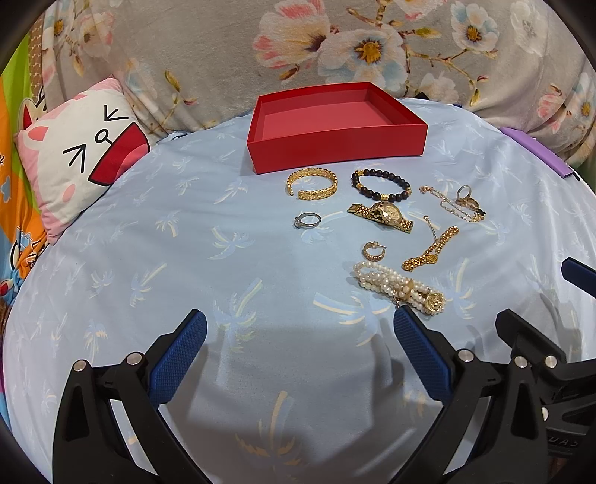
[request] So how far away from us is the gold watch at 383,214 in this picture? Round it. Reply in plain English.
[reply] Somewhere near 7 inches.
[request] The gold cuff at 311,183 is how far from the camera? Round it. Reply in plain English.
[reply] The camera is 10 inches from the gold cuff at 311,183.
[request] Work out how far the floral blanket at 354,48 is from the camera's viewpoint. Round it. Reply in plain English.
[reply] Depth: 15 inches.
